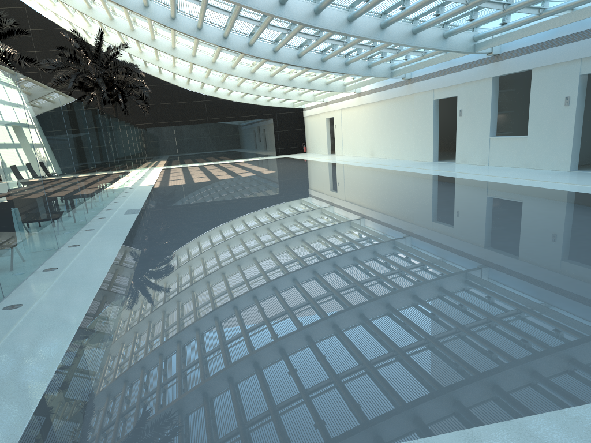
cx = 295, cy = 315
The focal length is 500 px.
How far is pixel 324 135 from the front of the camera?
33.5m

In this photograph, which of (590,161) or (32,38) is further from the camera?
(32,38)

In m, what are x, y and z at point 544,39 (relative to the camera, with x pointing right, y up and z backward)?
(6.46, 7.16, -13.06)

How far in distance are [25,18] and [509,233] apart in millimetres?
37194

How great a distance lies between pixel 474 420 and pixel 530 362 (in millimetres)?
853

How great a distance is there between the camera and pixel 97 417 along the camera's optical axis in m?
3.05

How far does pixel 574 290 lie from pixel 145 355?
375cm

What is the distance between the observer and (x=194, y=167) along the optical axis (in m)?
32.2

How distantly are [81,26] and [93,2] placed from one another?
20.3ft

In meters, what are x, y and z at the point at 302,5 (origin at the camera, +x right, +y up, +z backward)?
(0.19, 8.22, -13.34)

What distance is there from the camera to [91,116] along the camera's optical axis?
44.9ft

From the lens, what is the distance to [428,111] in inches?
770

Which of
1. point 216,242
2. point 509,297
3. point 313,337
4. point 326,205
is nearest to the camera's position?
point 313,337

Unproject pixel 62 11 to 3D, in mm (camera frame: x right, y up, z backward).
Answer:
(-12608, 16428, -27242)

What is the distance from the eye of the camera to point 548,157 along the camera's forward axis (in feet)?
44.7

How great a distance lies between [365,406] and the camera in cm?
292

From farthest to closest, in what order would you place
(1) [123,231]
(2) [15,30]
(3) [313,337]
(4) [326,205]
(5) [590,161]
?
(2) [15,30], (5) [590,161], (4) [326,205], (1) [123,231], (3) [313,337]

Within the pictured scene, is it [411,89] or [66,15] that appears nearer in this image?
[411,89]

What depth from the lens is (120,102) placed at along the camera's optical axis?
30.5 metres

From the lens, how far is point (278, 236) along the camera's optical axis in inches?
315

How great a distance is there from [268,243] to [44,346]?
3985 millimetres

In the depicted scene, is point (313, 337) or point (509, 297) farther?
point (509, 297)

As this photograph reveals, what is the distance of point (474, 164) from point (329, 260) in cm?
1295
